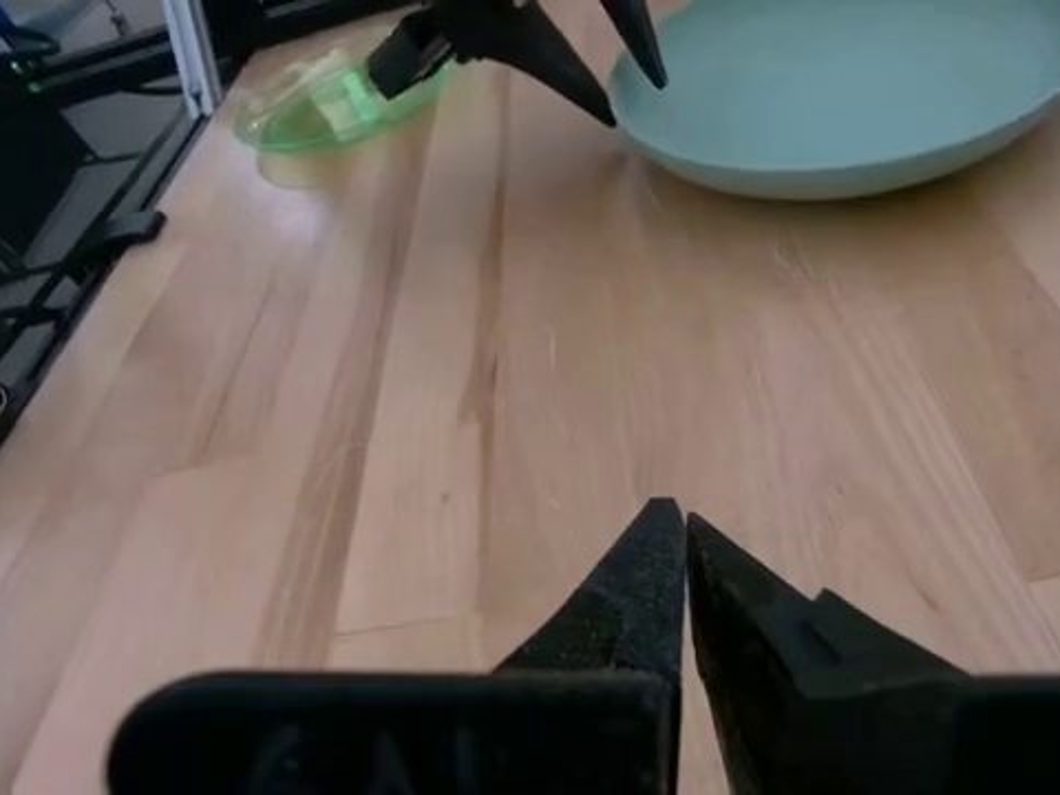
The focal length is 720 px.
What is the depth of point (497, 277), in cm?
30.3
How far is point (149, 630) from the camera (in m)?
0.225
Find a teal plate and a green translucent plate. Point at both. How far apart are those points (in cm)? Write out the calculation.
Teal plate: at (835, 98), depth ≈ 32.2 cm
Green translucent plate: at (321, 109), depth ≈ 47.0 cm
Gap across the image ≈ 29.6 cm
Depth gap = 47.0 − 32.2 = 14.8 cm
Total distance = √(gap across the image² + depth gap²) = √(29.6² + 14.8²) = 33.1 cm
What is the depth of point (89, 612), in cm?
23.6
